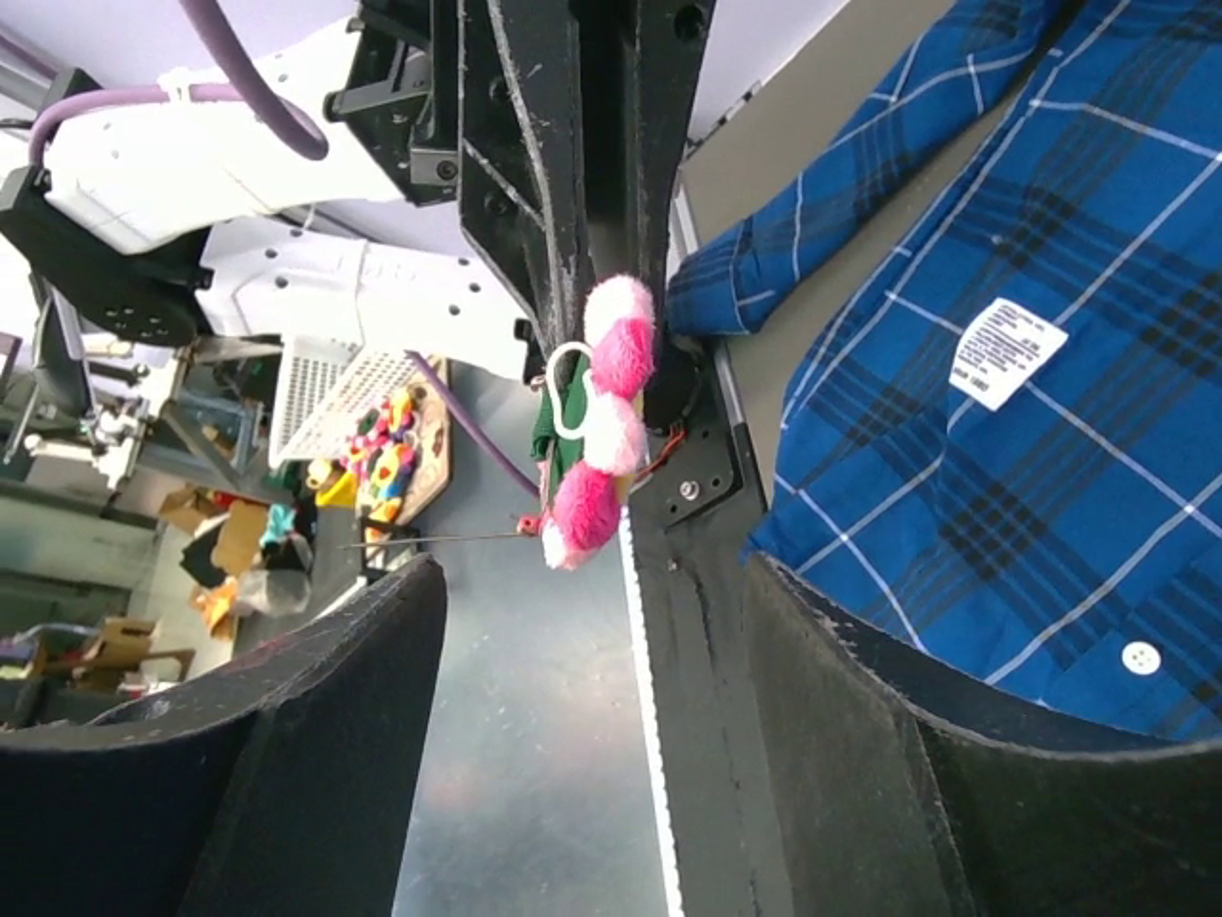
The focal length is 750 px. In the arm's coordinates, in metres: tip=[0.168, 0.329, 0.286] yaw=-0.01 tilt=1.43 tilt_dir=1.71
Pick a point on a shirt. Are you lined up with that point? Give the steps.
Shirt: at (1033, 459)
Where the gripper would land, going straight down: (592, 566)
Offset right in the picture ~ 0.017 m
Offset up in the picture ~ 0.118 m
Picture right, in the arm's axes = (cos(yaw), sin(yaw)) = (cos(-0.01), sin(-0.01)) = (1.000, -0.010)
Picture up, in the arm's axes = (-sin(yaw), cos(yaw)) = (0.010, 1.000)
Move = offset right * picture right + offset up * picture up = 0.017 * (1.000, -0.010) + 0.118 * (0.010, 1.000) = (0.018, 0.118) m
Goal = tip + move = (0.168, 0.329) + (0.018, 0.118) = (0.186, 0.447) m
Length of the move = sqrt(0.018**2 + 0.118**2) = 0.119 m
Lined up (within 0.02 m)? 0.119 >= 0.02, so no
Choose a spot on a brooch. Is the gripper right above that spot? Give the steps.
Brooch: at (602, 423)
Where the gripper would land, going straight down: (592, 566)
Offset right in the picture ~ 0.017 m
Offset up in the picture ~ 0.020 m
Picture right, in the arm's axes = (cos(yaw), sin(yaw)) = (cos(-0.01), sin(-0.01)) = (1.000, -0.010)
Picture up, in the arm's axes = (-sin(yaw), cos(yaw)) = (0.010, 1.000)
Move = offset right * picture right + offset up * picture up = 0.017 * (1.000, -0.010) + 0.020 * (0.010, 1.000) = (0.017, 0.020) m
Goal = tip + move = (0.168, 0.329) + (0.017, 0.020) = (0.185, 0.349) m
Length of the move = sqrt(0.017**2 + 0.020**2) = 0.026 m
Lined up (within 0.02 m)? 0.026 >= 0.02, so no
